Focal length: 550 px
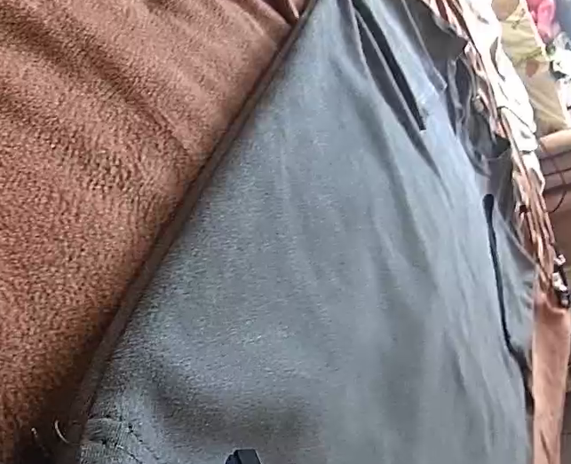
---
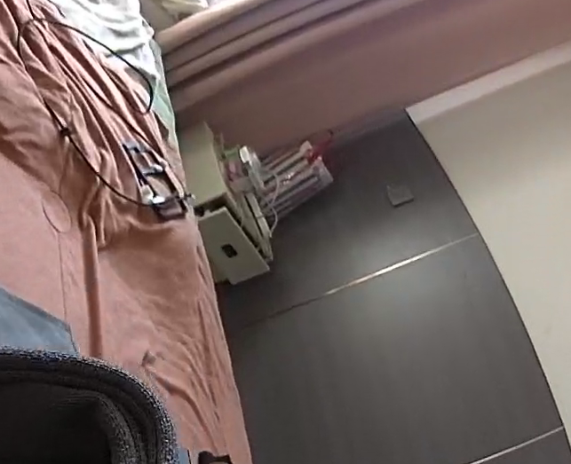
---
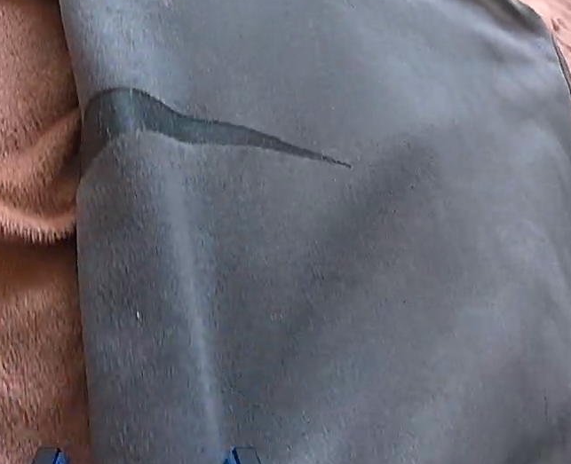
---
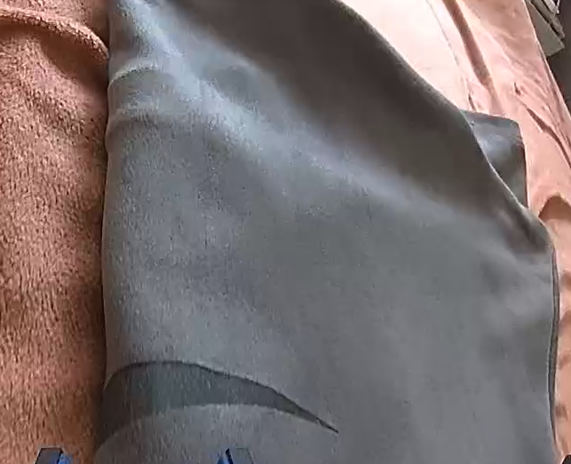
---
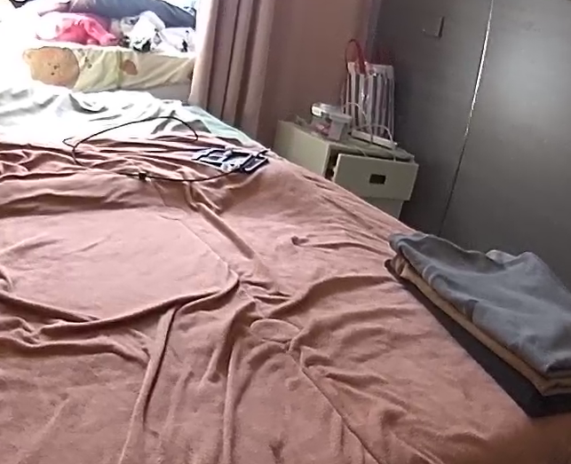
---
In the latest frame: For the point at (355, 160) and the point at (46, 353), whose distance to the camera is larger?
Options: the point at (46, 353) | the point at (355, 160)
the point at (355, 160)

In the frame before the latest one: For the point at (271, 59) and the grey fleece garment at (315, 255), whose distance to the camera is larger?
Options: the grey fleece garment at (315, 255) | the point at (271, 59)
the point at (271, 59)

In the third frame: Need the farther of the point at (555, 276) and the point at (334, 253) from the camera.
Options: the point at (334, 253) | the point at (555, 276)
the point at (555, 276)

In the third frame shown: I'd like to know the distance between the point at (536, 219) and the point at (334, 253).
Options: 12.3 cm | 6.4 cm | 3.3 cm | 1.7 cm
12.3 cm

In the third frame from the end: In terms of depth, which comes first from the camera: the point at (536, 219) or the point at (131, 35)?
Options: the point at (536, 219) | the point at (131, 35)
the point at (131, 35)

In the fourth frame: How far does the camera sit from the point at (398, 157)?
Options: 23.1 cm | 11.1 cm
23.1 cm

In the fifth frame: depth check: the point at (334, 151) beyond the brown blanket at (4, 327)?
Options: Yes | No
Yes

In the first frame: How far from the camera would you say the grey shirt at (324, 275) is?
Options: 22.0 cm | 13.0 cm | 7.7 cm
22.0 cm

